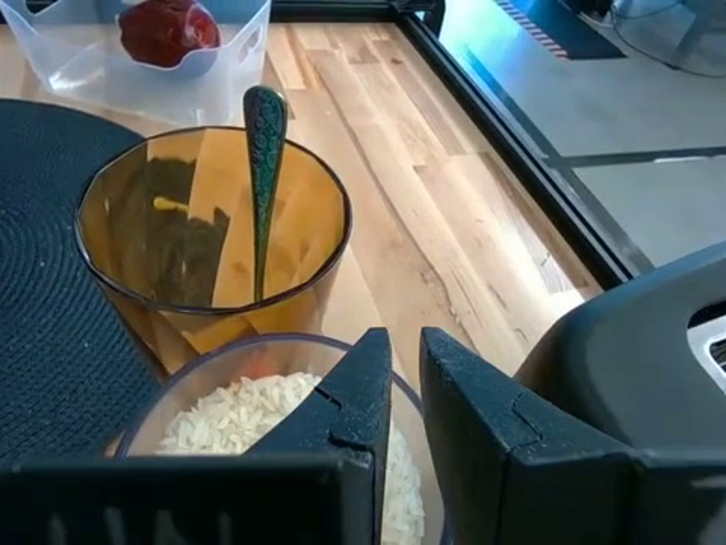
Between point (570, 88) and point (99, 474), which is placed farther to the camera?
point (570, 88)

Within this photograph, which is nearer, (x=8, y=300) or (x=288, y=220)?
(x=288, y=220)

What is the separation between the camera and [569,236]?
0.416 metres

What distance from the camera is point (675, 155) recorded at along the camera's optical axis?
2175 mm

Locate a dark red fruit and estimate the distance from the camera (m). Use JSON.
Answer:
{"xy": [167, 28], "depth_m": 0.435}

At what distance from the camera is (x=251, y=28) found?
0.429 metres

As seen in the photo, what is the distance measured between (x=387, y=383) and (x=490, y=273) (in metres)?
0.318

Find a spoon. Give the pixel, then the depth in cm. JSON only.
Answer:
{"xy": [262, 167], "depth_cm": 20.0}

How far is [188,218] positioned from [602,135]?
2365 millimetres

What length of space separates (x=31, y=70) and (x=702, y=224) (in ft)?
7.080

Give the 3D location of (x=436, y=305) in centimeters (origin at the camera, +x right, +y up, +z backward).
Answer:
(5.3, -2.3, -35.6)

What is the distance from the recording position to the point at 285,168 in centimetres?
19.9

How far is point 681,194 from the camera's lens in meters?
1.997

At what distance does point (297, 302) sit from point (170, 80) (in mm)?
332

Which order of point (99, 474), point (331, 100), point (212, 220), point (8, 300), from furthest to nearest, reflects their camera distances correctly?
point (331, 100) > point (8, 300) > point (212, 220) > point (99, 474)

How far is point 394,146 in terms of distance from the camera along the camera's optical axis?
1.549 ft

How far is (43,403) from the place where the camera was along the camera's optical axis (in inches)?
10.65

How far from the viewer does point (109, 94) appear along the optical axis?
0.433 meters

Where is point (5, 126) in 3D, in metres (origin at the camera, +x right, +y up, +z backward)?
(-0.297, 0.121, -0.408)
